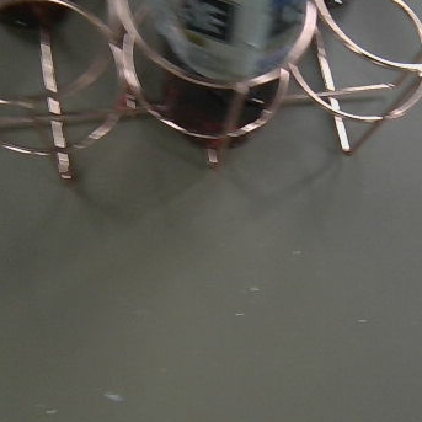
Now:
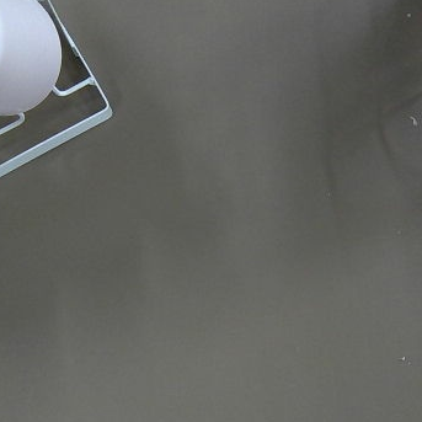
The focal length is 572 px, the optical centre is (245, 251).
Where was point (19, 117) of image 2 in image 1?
out of view
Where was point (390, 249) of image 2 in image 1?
out of view
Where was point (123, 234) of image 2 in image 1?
out of view
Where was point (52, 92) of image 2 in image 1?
out of view
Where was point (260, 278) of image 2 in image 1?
out of view
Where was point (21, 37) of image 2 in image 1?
out of view
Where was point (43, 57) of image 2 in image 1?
out of view
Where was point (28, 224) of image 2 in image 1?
out of view
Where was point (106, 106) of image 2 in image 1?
out of view
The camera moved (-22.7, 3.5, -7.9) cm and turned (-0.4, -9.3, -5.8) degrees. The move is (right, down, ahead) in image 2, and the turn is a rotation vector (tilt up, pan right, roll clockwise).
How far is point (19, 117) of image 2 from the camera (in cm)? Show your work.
In image 1: out of view, so can't triangulate
Estimated depth ≈ 41.7 cm
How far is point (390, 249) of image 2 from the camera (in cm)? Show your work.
In image 1: out of view, so can't triangulate
Estimated depth ≈ 41.5 cm
